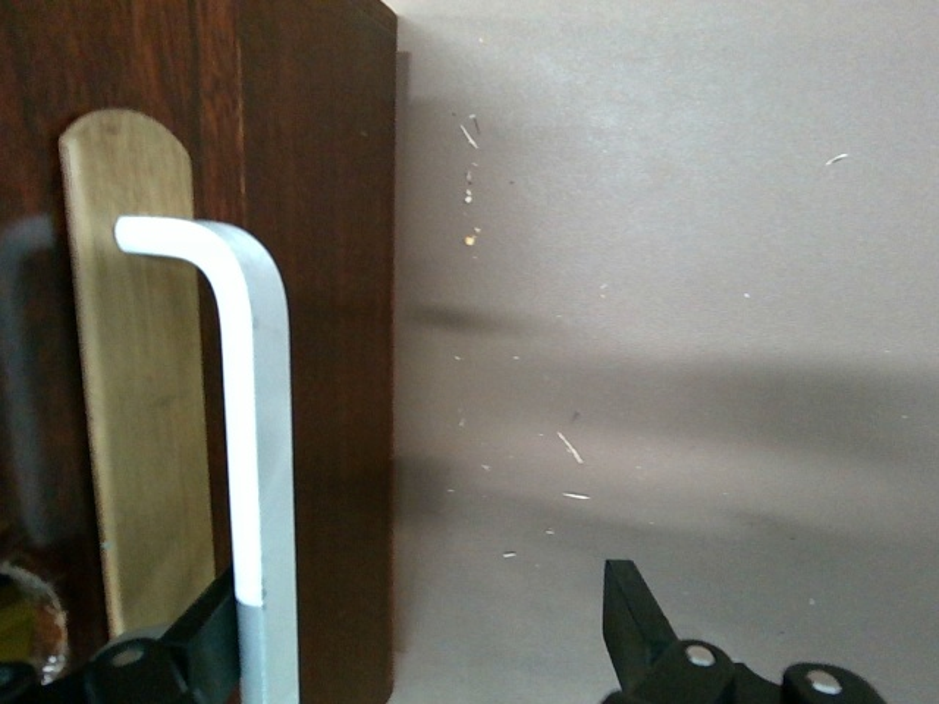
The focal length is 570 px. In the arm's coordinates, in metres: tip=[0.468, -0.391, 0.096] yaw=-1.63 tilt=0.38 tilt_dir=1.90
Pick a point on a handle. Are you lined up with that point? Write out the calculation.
Handle: pixel (264, 439)
Spot straight below the gripper: (531, 443)
Gap right in the picture ≈ -0.019 m
Gap up in the picture ≈ 0.055 m
Picture right, in the arm's axes = (cos(yaw), sin(yaw)) = (cos(-1.63), sin(-1.63)) = (-0.059, -0.998)
Picture up, in the arm's axes = (-sin(yaw), cos(yaw)) = (0.998, -0.059)
Move = gap right × picture right + gap up × picture up = -0.019 × (-0.059, -0.998) + 0.055 × (0.998, -0.059) = (0.056, 0.016) m
New position = tip + move = (0.468, -0.391) + (0.056, 0.016) = (0.524, -0.375) m
Length of the move = √(0.056² + 0.016²) = 0.058 m
Lined up (within 0.02 m)? 0.058 ≥ 0.02, so no
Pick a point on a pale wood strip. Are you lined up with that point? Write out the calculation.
Pale wood strip: pixel (138, 367)
Spot straight below the gripper: (531, 443)
Gap right in the picture ≈ -0.057 m
Gap up in the picture ≈ 0.067 m
Picture right, in the arm's axes = (cos(yaw), sin(yaw)) = (cos(-1.63), sin(-1.63)) = (-0.059, -0.998)
Picture up, in the arm's axes = (-sin(yaw), cos(yaw)) = (0.998, -0.059)
Move = gap right × picture right + gap up × picture up = -0.057 × (-0.059, -0.998) + 0.067 × (0.998, -0.059) = (0.070, 0.053) m
New position = tip + move = (0.468, -0.391) + (0.070, 0.053) = (0.538, -0.338) m
Length of the move = √(0.070² + 0.053²) = 0.088 m
Lined up (within 0.02 m)? 0.088 ≥ 0.02, so no
